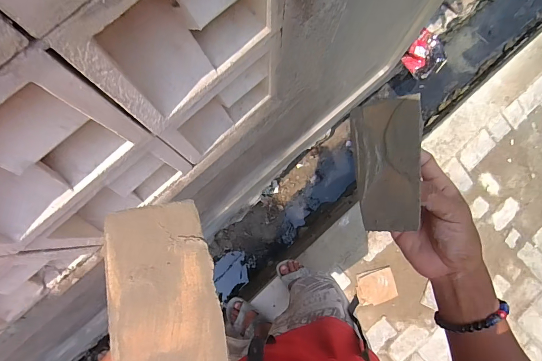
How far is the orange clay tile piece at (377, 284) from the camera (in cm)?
147.1
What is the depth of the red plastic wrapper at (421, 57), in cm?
129.2
